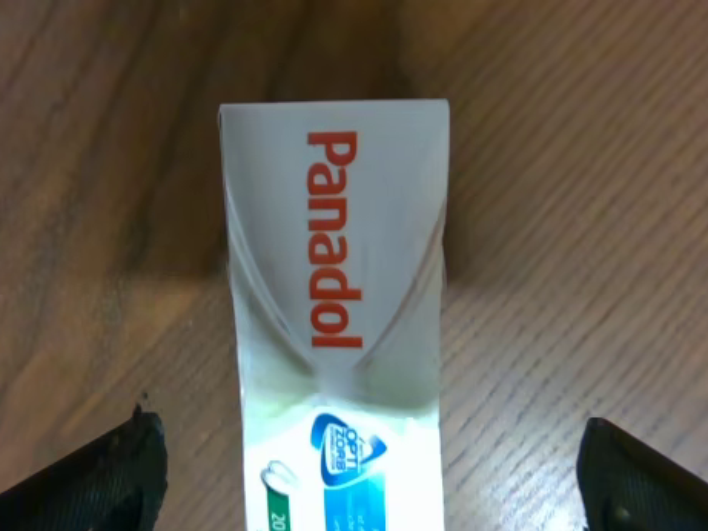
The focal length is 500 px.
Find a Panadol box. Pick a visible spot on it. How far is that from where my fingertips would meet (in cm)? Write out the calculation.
Where the fingertips would meet: at (370, 456), depth ≈ 9.5 cm
Panadol box: at (334, 163), depth ≈ 10.6 cm
Forward = object depth - fingertip depth = 10.6 - 9.5 = 1.1 cm
Right of the fingertips ≈ -0.8 cm
Down from the fingertips ≈ -5.8 cm
Straight-line distance = √(forward² + right² + down²) = √(1.1² + (-0.8)² + (-5.8)²) = 6.0 cm
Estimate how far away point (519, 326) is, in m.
0.140
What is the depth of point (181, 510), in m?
0.150
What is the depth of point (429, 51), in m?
0.131
